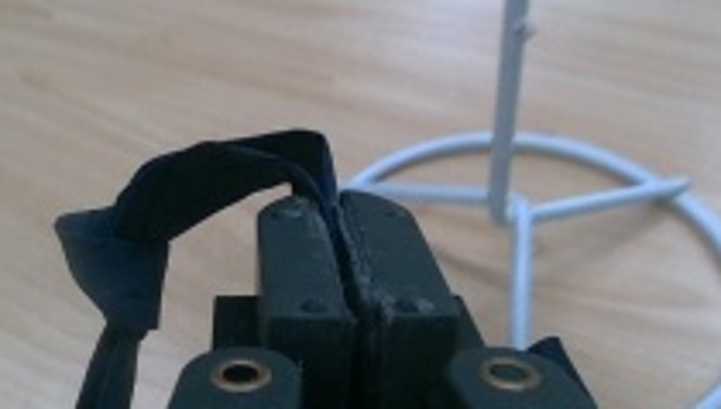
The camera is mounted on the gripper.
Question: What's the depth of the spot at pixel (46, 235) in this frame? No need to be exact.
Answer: 26 cm.

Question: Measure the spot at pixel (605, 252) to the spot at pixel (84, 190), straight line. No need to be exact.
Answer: 19 cm.

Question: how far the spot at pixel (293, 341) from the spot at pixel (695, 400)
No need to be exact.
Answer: 16 cm.

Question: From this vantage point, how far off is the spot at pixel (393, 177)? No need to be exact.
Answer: 28 cm.

